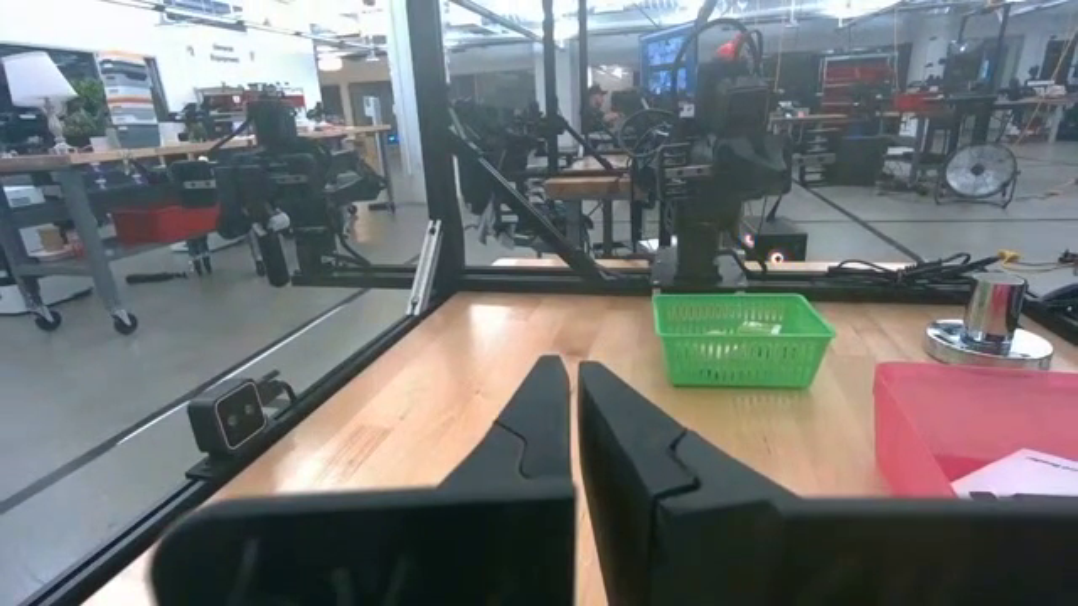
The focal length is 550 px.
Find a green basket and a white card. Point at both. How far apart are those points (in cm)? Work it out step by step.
Green basket: pixel (743, 339), depth ≈ 47.5 cm
White card: pixel (1031, 472), depth ≈ 33.8 cm
Difference across the image ≈ 14.9 cm
Depth difference = 47.5 - 33.8 = 13.7 cm
Distance = √(difference across the image² + depth difference²) = √(14.9² + 13.7²) = 20.2 cm
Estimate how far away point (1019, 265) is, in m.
3.055
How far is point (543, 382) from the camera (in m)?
0.090
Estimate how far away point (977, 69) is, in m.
3.972
